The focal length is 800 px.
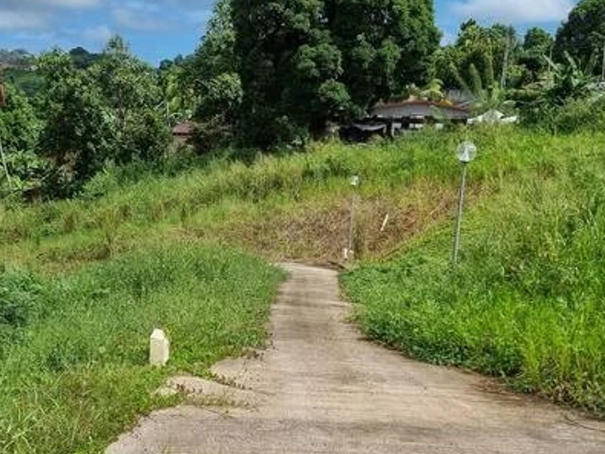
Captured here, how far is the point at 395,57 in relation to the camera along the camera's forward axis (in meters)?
32.7

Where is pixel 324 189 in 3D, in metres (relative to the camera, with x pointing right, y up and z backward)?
(0.65, 1.20, -26.38)

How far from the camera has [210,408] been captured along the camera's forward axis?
5.21m

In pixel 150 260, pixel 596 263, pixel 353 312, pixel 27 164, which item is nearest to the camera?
pixel 596 263

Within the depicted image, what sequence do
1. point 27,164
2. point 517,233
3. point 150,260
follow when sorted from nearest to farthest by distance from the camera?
point 517,233, point 150,260, point 27,164

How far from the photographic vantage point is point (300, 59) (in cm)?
3159

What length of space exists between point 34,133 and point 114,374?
4302 centimetres

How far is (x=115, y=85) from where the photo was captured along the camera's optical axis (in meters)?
34.4

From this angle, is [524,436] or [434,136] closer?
[524,436]

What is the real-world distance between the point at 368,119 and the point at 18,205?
18.9m

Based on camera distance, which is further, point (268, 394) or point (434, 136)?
point (434, 136)

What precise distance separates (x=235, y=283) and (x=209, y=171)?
1798 cm

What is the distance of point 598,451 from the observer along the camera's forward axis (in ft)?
16.0

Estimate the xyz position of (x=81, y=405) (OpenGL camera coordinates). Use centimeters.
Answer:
(-125, -101, -439)

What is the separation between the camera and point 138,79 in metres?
34.8

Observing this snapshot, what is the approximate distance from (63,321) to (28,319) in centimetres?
61

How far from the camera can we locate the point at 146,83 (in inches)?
1395

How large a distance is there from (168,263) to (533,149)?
510 inches

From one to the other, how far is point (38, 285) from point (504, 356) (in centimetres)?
703

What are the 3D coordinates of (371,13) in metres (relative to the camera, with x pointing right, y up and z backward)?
(2.60, 8.42, -32.93)

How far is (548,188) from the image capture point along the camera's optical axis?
13989 mm

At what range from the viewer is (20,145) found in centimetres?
4586

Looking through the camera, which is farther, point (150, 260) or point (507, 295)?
point (150, 260)
